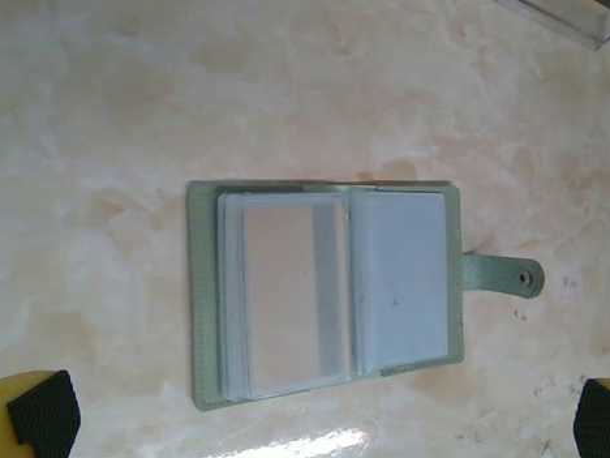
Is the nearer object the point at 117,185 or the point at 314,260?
the point at 117,185

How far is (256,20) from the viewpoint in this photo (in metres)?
0.253

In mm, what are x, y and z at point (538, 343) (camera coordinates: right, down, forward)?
(156, 76, 337)

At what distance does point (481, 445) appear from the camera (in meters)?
0.316

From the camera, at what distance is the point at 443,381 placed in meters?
0.303

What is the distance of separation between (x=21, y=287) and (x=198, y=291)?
0.236 ft

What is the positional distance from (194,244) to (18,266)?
0.235 feet

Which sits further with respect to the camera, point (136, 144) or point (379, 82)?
point (379, 82)

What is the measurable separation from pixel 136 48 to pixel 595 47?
12.71 inches

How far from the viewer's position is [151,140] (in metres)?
0.233

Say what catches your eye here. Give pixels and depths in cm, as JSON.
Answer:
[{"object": "table", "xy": [108, 65], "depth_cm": 22.5}, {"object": "holder", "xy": [323, 294], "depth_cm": 26.0}]

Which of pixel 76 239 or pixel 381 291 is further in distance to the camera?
pixel 381 291

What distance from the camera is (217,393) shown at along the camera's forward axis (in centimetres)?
24.3

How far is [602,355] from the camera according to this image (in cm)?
36.6

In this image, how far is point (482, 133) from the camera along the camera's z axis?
0.317m

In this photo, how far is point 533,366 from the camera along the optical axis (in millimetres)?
335

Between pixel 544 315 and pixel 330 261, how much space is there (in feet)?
0.563

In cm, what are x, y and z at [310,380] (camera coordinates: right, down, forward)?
(0.3, 7.5, 25.8)
